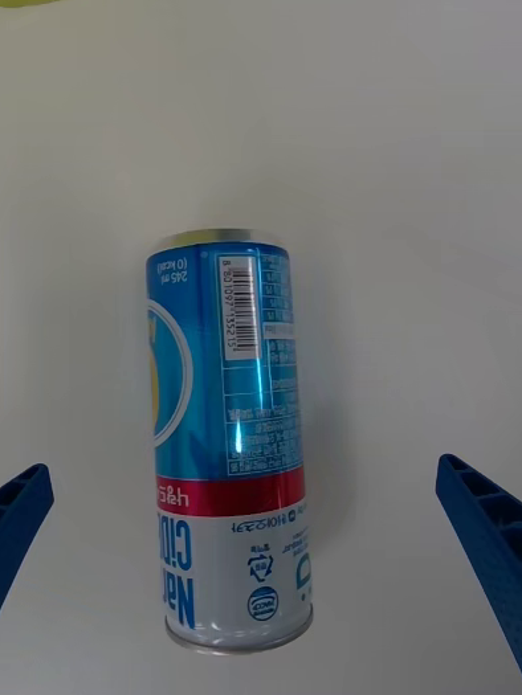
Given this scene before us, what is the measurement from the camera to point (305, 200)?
0.719ft

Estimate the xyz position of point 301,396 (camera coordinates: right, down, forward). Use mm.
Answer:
(16, 20, 213)

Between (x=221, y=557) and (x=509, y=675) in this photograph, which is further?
(x=509, y=675)

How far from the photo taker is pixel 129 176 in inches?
8.62

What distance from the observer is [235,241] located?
169 mm

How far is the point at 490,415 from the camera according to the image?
0.212 m

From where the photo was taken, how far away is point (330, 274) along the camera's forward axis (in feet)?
0.710

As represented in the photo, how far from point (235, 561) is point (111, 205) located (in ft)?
0.489

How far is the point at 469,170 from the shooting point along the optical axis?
219 millimetres

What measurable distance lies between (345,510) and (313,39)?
0.201 metres

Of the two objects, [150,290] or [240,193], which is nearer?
[150,290]

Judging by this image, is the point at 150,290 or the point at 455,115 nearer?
the point at 150,290

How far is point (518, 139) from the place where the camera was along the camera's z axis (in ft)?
0.720

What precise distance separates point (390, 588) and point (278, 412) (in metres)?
0.094

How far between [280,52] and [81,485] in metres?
0.202

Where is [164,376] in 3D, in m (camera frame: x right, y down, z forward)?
(-0.032, 0.010, 0.173)

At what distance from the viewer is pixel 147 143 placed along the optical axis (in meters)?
0.220

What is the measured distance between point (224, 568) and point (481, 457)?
0.371 ft

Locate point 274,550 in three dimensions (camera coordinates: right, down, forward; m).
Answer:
(0.004, 0.064, 0.167)

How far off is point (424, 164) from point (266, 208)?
0.228ft

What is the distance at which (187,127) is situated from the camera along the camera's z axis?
221 mm
